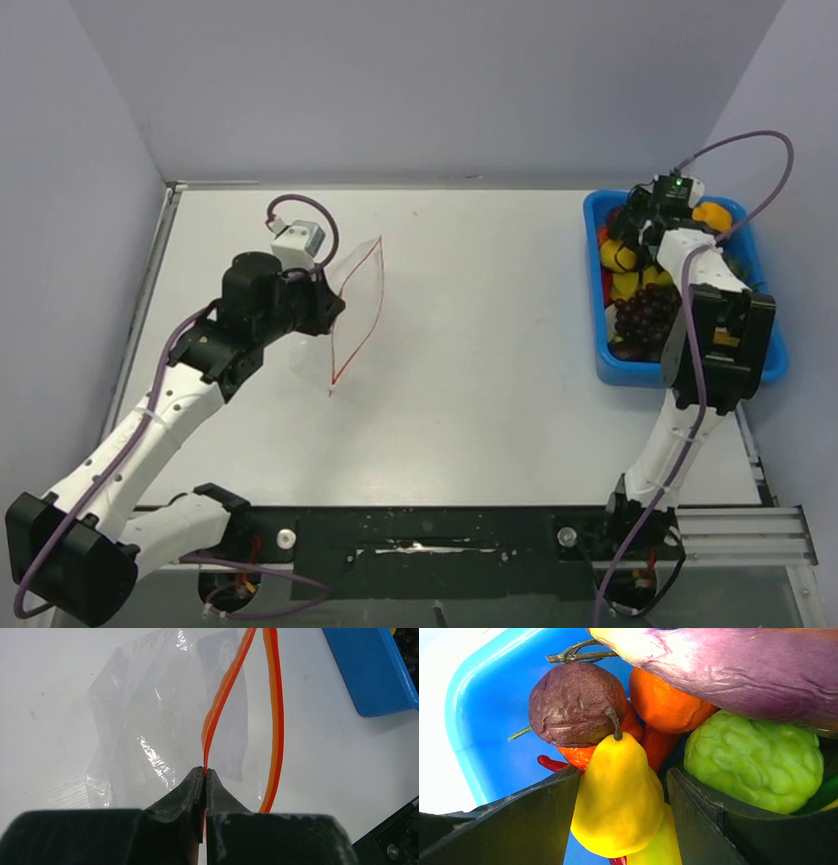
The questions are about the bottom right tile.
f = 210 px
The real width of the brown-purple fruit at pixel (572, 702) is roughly 55 mm.
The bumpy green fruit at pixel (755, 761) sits 102 mm from the camera.
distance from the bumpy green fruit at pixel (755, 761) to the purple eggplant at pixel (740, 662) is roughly 48 mm
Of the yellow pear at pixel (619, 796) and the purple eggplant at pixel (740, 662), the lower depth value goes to the purple eggplant.
